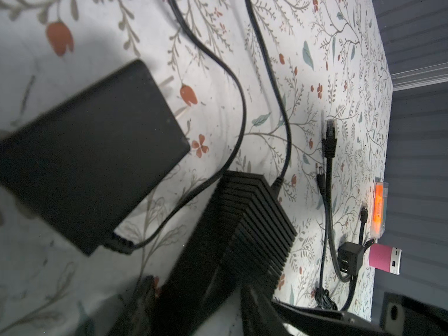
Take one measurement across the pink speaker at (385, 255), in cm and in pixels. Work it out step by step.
Actual size ≈ 6.0 cm
Edge pixels: (382, 270), (387, 246)
Size in pixels = √((387 - 382)² + (270 - 246)²) = 25 px
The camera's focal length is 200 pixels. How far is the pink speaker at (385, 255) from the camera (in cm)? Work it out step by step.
Distance = focal length × actual size / size in pixels = 200 × 6.0 / 25 = 48.0 cm
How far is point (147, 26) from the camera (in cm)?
8.8
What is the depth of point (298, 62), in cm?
18.7
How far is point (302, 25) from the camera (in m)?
0.19
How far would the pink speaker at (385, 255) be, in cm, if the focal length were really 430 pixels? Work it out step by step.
Distance = focal length × actual size / size in pixels = 430 × 6.0 / 25 = 103.2 cm
